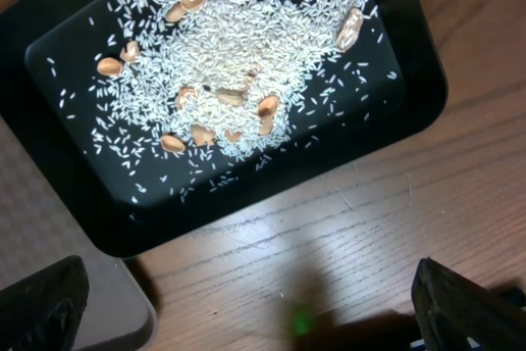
fingertips to the black tray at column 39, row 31, forward component along the gripper's pointing direction only? I need it in mm. Answer in JSON.
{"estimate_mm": 186}
Do you need to move left to be aligned with the black tray? Answer in JSON.
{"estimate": true}
